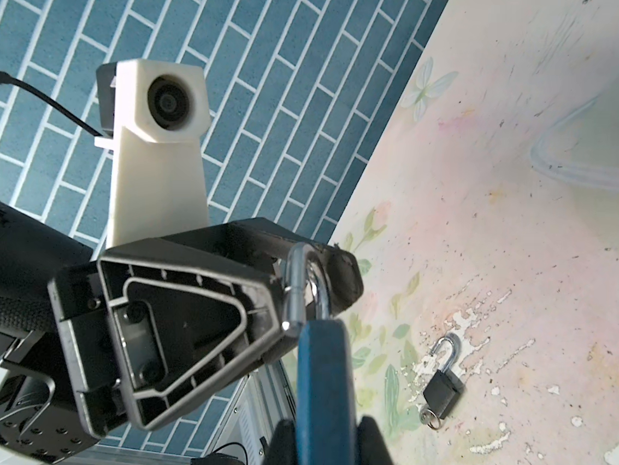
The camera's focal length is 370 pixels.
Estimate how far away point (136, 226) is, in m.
0.153
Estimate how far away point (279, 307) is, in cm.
11.2
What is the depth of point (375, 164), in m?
0.624
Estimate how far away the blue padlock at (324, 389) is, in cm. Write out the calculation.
Actual size ≈ 1.2 cm
Edge pixels: (298, 390), (353, 388)
Apparent size = √((353 - 298)² + (390 - 388)²) = 55 px
Depth = focal length · actual size / apparent size = 370 · 1.2 / 55 = 8.1 cm
